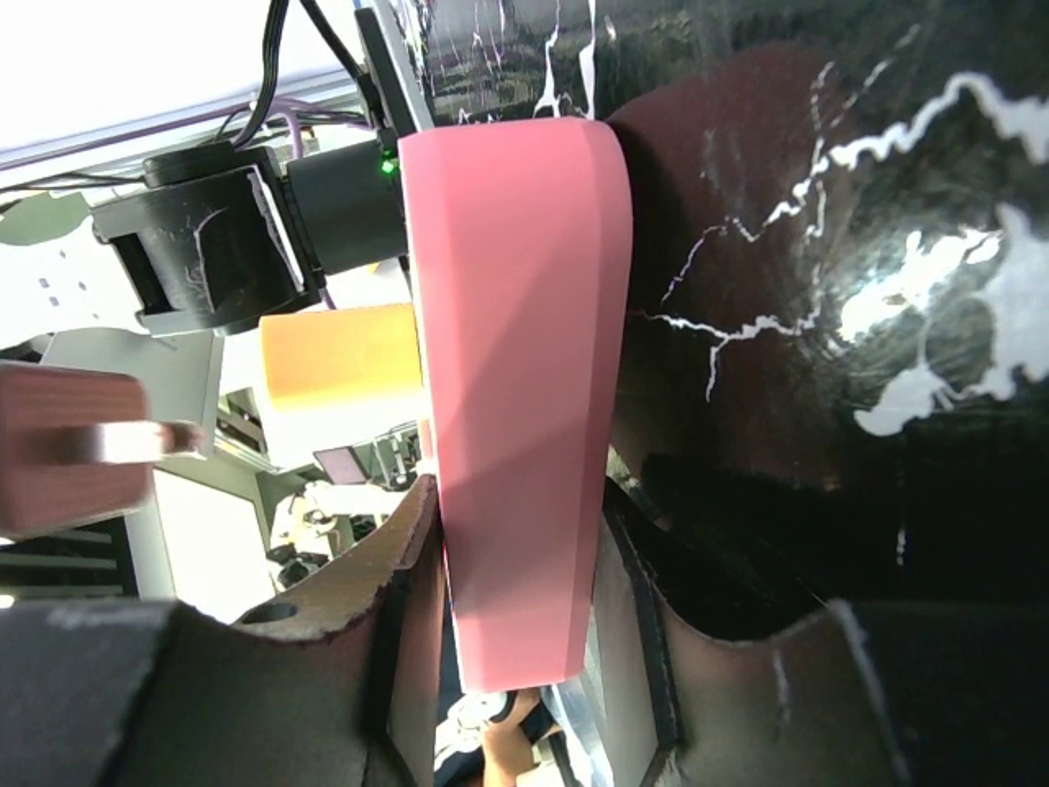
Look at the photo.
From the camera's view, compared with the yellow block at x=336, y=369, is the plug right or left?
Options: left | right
left

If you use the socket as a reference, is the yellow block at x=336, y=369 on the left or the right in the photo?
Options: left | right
left

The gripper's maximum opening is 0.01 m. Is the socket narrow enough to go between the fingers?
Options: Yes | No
No

